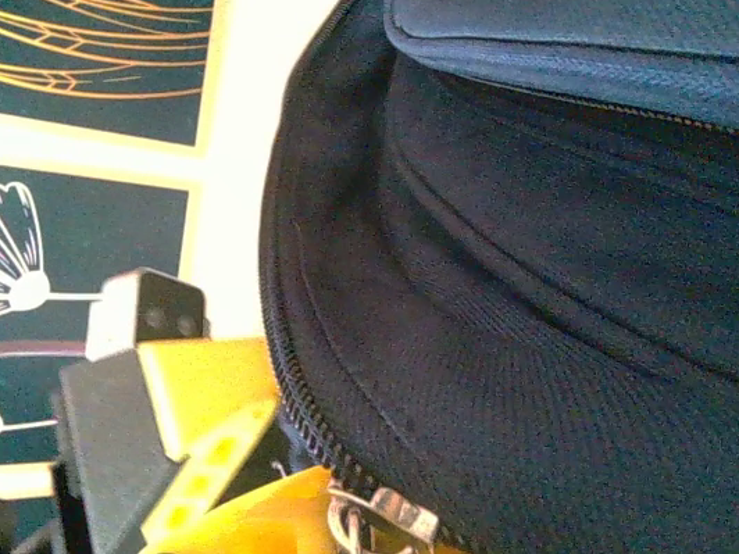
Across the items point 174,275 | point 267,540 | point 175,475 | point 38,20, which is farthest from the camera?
point 174,275

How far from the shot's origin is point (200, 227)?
1.765 ft

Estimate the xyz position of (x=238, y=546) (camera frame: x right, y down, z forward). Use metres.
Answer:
(-0.016, 0.034, 0.067)

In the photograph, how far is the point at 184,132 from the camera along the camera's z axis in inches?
19.89

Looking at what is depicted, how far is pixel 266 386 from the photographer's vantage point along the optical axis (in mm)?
148

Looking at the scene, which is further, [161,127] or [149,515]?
[161,127]

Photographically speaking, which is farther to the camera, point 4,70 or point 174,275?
point 174,275

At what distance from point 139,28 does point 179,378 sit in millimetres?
428

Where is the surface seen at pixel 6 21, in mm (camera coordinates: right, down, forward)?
(-288, -203, 423)

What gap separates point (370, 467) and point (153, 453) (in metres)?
0.082

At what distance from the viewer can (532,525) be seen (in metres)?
0.062

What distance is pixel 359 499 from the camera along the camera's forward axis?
7.4cm

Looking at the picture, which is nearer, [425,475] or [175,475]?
[425,475]

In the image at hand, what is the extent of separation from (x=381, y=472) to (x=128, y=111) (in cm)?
49.3

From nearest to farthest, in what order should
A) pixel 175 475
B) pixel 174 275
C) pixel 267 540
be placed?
pixel 267 540, pixel 175 475, pixel 174 275

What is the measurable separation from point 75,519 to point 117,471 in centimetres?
3.1

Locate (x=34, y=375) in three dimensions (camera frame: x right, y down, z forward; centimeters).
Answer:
(-32.8, 9.6, 51.4)

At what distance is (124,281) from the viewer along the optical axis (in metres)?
0.240

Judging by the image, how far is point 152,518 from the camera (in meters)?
0.134

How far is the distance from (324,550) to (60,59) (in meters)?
0.507

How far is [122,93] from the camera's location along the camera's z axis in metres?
0.475

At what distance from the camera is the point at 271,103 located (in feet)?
1.714
